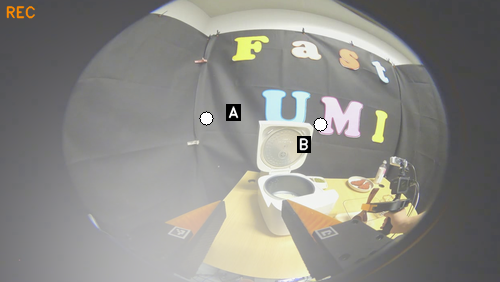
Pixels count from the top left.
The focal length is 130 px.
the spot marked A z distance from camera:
92.9 centimetres.
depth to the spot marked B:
79.7 centimetres.
